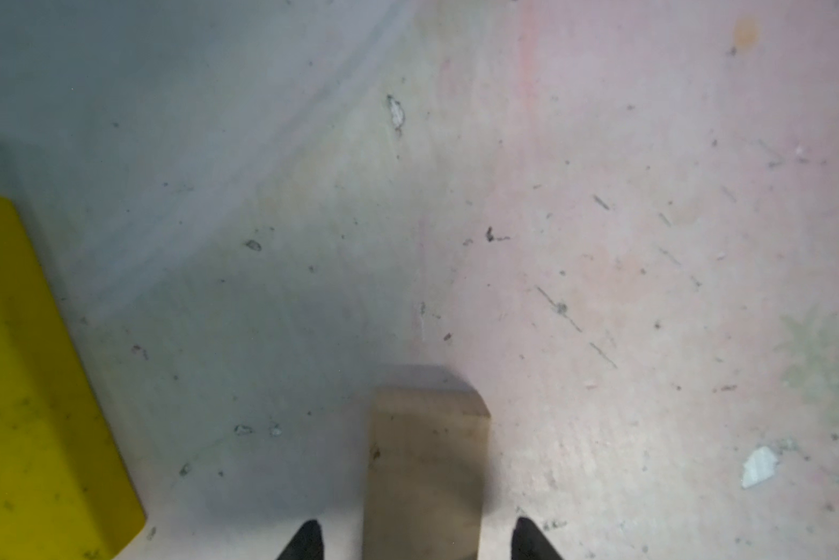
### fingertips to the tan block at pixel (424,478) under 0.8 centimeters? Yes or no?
No

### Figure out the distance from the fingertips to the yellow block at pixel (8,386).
Approximately 10 centimeters

